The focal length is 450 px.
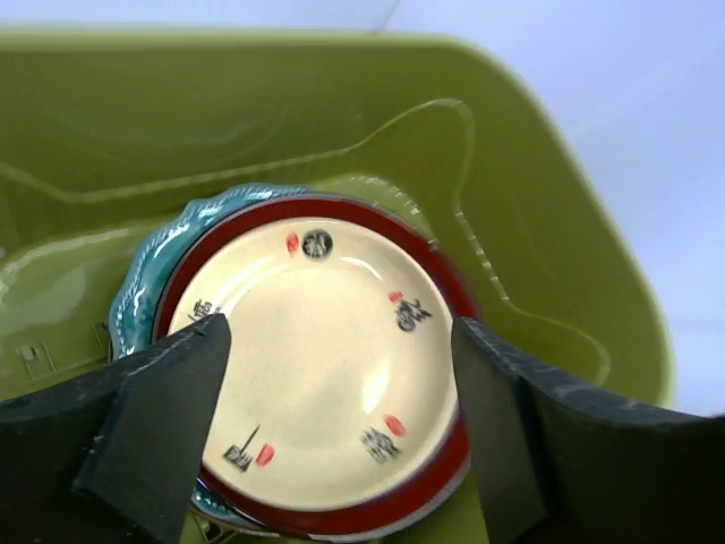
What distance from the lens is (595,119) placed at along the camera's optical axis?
0.428 m

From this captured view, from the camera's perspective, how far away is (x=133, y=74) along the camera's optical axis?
188 mm

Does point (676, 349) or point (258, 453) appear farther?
point (676, 349)

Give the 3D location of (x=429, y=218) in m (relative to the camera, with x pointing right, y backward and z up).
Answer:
(0.071, -0.416, 0.054)

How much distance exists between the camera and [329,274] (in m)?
0.267

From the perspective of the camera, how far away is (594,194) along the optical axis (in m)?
0.308

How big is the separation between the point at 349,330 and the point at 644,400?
188 mm

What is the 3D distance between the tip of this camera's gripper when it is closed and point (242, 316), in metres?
0.101

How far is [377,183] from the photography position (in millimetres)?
411

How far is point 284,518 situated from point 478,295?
0.867 ft

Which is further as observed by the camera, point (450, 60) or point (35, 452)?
point (450, 60)

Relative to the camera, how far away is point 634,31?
0.380 meters

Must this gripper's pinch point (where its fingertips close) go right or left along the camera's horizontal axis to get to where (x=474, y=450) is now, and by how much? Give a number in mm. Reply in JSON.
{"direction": "right", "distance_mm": 38}

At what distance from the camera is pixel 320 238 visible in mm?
271

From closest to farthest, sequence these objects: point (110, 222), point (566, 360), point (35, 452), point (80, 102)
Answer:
point (35, 452) < point (80, 102) < point (110, 222) < point (566, 360)

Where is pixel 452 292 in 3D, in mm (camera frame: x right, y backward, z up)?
(66, -300, -11)

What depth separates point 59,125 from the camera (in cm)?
19.0

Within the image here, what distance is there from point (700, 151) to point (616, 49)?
116mm

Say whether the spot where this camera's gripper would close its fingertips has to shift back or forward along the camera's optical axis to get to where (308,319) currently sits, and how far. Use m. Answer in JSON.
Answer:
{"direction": "forward", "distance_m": 0.103}

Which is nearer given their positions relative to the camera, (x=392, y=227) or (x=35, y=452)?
(x=35, y=452)

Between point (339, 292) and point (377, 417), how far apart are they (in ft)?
0.245

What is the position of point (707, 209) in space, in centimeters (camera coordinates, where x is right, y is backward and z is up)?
(31.8, -39.5, 6.0)

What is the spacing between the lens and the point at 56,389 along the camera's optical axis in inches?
3.39

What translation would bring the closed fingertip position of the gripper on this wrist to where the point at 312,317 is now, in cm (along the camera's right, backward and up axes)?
(-1.8, -10.4, -0.7)

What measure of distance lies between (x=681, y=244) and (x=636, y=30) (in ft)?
0.652

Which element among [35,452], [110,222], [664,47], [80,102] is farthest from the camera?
[664,47]

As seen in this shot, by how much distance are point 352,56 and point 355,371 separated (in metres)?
0.178
